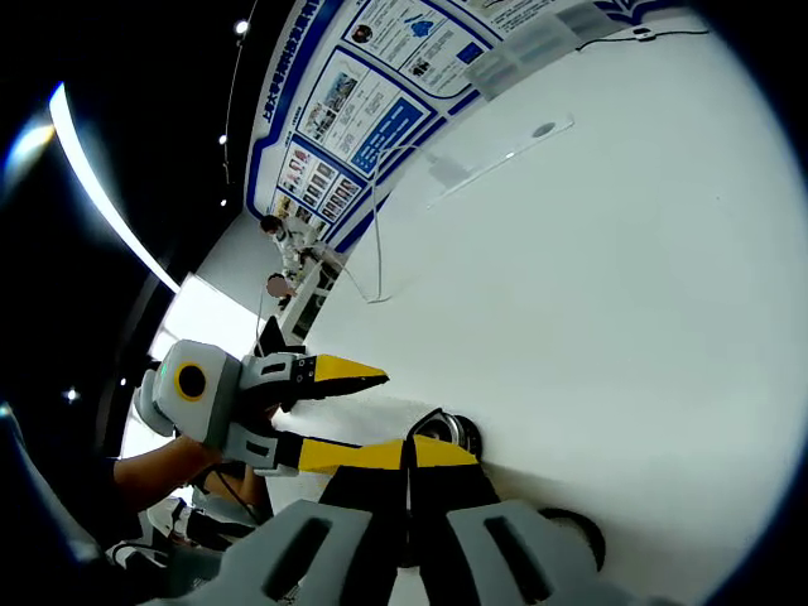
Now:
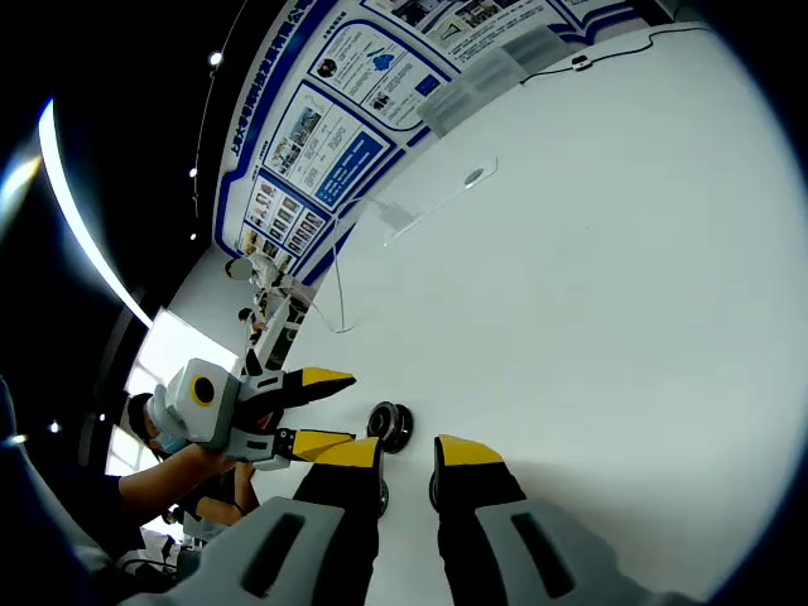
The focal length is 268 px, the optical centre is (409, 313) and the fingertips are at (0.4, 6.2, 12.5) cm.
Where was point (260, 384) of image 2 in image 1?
[265, 370]
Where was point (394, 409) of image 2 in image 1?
[454, 423]
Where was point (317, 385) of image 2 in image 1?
[333, 382]
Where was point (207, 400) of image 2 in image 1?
[196, 394]
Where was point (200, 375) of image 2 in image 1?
[187, 363]
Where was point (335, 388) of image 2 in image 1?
[358, 386]
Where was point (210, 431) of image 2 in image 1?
[201, 429]
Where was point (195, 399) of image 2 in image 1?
[179, 393]
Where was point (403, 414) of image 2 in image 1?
[468, 428]
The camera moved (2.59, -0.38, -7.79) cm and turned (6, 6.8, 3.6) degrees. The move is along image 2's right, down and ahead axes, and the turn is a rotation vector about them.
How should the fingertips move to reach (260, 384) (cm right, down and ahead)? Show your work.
Match in image 1: (265, 370)
Lens distortion: too large to triangulate
Estimated depth ≈ 22.1 cm
Right of the camera ≈ -14.2 cm
Down from the camera ≈ 6.8 cm
From the fingertips = (right, down, depth) - fingertips = (-14.2, 6.8, 22.1) - (0.4, 6.2, 12.5) = (-14.6, 0.6, 9.6) cm
Between the fingers? no
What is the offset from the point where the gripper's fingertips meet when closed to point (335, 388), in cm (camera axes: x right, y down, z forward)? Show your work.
Match in image 1: (358, 386)
Lens distortion: small
Corrected for the turn = (358, 386) rotated by (-6, -6.8, -3.6) degrees = (328, 424)
Shift in y = 424 - 388 = 36 px
Pixels from centre = 424 - 313 = 111 px
Depth = (focal length · move down - pixels from centre · move ahead) / shift = (268 · (-0.38) - 111 · (-7.79)) / 36 = (-101.84 - (-864.69)) / 36 = 762.85 / 36 = 21.2 cm
Right of the camera ≈ -6.2 cm
Down from the camera ≈ 6.3 cm
From the fingertips = (right, down, depth) - fingertips = (-6.2, 6.3, 21.2) - (0.4, 6.2, 12.5) = (-6.6, 0.1, 8.7) cm
Between the fingers? no
